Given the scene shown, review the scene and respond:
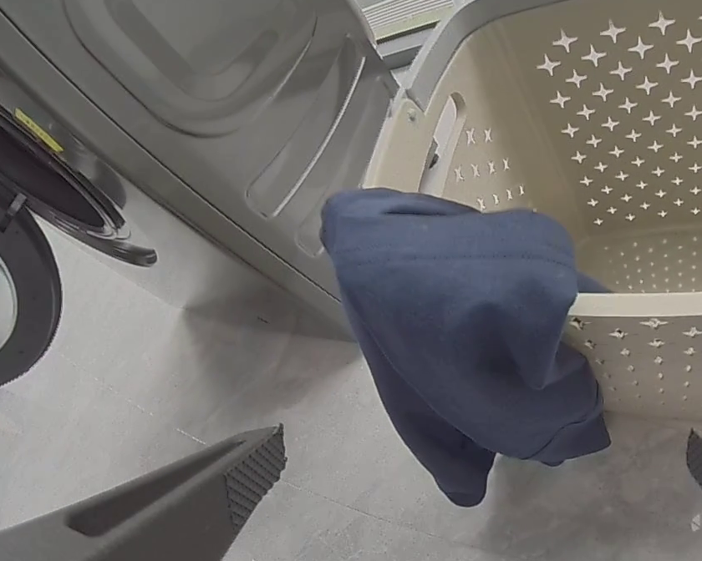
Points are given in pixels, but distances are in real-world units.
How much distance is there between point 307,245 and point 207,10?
11.06 inches

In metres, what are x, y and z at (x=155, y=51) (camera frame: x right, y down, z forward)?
(-0.191, -0.200, 0.365)

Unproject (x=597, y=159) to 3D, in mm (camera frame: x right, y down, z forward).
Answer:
(249, -122, 381)

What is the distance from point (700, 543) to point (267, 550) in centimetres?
54.2

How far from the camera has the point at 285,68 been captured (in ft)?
1.566

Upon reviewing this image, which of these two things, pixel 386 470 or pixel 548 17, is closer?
pixel 548 17

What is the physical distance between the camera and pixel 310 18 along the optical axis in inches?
19.41

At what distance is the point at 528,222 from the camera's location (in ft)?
0.494

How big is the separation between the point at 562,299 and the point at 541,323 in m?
0.011

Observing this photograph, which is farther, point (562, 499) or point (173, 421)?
point (173, 421)

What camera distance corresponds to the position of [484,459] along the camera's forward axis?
0.363 metres

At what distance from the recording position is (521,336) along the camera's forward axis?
143 mm

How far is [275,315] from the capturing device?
0.641 meters

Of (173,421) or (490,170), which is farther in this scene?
(173,421)

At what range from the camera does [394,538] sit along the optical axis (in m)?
0.490

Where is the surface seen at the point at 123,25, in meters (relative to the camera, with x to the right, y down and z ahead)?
(-0.215, -0.212, 0.338)

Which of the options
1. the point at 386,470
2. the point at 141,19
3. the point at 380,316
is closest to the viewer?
the point at 380,316

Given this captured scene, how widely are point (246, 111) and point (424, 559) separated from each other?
20.80 inches

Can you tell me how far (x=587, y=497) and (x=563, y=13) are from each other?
18.00 inches

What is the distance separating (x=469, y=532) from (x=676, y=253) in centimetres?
40.3

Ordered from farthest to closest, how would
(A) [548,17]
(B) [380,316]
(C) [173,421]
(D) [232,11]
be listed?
(C) [173,421], (D) [232,11], (A) [548,17], (B) [380,316]

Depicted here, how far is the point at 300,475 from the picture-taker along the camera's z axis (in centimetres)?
61.4

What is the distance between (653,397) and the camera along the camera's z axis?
0.925 feet
